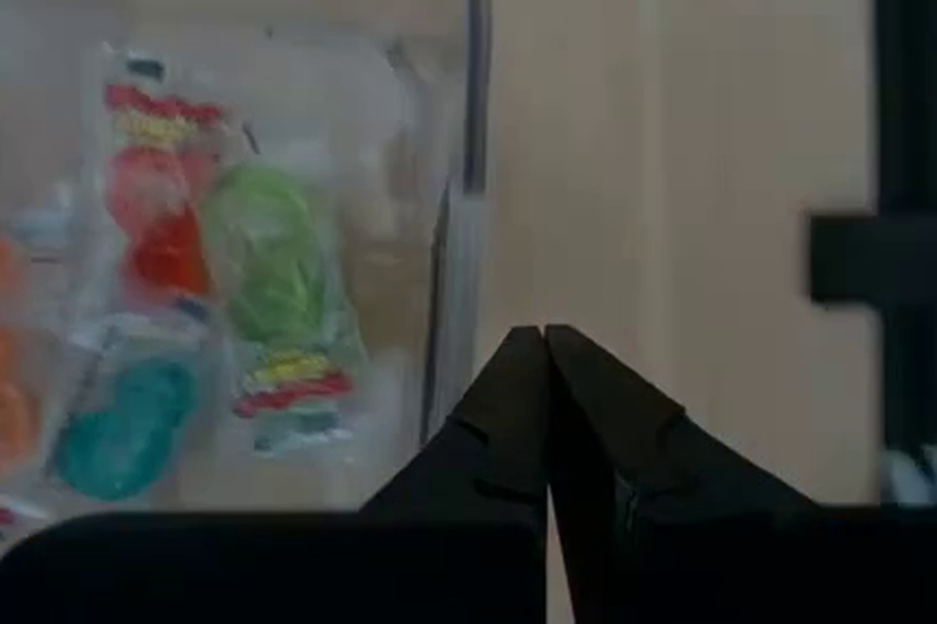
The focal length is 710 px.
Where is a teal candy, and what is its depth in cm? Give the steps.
Position in the image: (118, 440)
Edges: (76, 488), (190, 374)
Apparent size = √((190 - 76)² + (488 - 374)²) = 161 px
True size ≈ 4.6 cm
Depth = focal length × true size / apparent size = 710 × 4.6 / 161 = 20.3 cm
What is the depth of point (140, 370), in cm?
19.3
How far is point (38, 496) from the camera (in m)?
0.196
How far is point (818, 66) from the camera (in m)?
0.188
